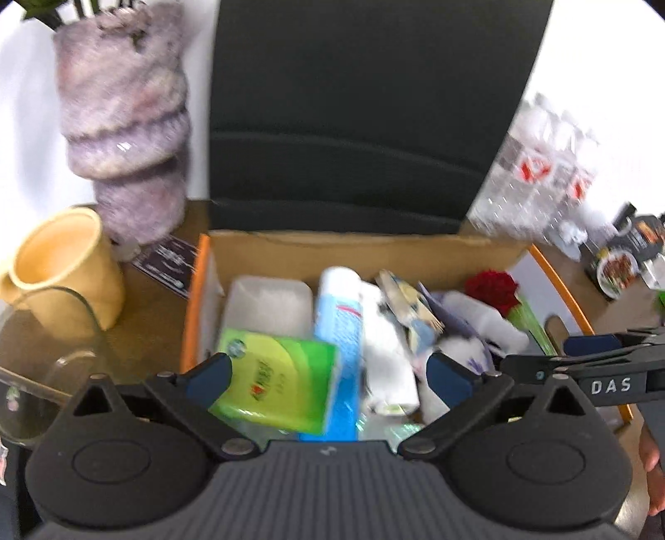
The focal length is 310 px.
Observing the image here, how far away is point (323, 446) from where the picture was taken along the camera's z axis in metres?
0.061

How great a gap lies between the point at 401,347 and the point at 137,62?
0.946 feet

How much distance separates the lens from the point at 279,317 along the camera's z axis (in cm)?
20.3

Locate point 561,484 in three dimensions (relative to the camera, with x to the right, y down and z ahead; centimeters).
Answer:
(4.4, 3.9, 3.7)

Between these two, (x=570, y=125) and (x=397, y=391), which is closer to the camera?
(x=397, y=391)

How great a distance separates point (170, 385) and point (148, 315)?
0.594 feet

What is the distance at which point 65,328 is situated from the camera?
150 mm

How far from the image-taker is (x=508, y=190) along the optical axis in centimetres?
36.5

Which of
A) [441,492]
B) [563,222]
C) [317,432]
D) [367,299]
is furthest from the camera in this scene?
[563,222]

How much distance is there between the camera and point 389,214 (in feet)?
0.936

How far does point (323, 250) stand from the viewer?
0.240 meters

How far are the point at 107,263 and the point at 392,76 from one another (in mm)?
260

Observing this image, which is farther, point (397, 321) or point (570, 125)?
point (570, 125)

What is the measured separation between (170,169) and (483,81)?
0.952ft

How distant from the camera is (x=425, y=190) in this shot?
268 millimetres

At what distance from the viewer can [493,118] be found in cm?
21.3

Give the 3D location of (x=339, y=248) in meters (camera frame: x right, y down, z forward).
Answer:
(0.006, -0.025, 0.241)

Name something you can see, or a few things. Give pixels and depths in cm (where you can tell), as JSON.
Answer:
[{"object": "green tissue pack", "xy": [277, 379], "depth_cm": 14.9}, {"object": "white bottle", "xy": [486, 315], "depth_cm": 22.4}, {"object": "glass bowl", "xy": [50, 374]}, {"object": "box", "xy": [358, 249], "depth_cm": 24.6}, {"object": "yellow mug", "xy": [62, 265]}, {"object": "fuzzy purple vase", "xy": [124, 124], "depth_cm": 17.8}]
